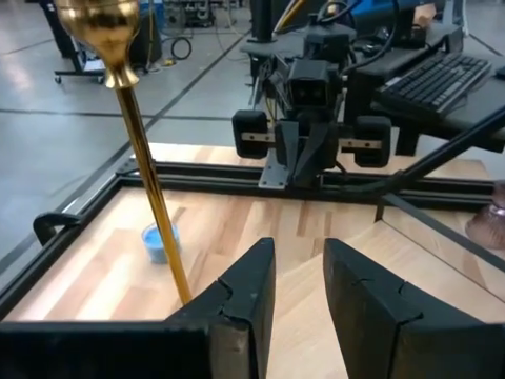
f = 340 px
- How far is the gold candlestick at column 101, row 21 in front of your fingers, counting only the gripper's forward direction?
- 2.1 cm
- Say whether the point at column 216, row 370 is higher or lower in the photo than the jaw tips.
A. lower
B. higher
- A. lower
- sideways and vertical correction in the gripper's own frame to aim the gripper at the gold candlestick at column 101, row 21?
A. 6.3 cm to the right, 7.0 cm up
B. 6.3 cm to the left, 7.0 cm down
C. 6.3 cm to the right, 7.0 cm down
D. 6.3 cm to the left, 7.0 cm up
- D. 6.3 cm to the left, 7.0 cm up
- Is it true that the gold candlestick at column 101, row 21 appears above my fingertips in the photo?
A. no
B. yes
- B. yes
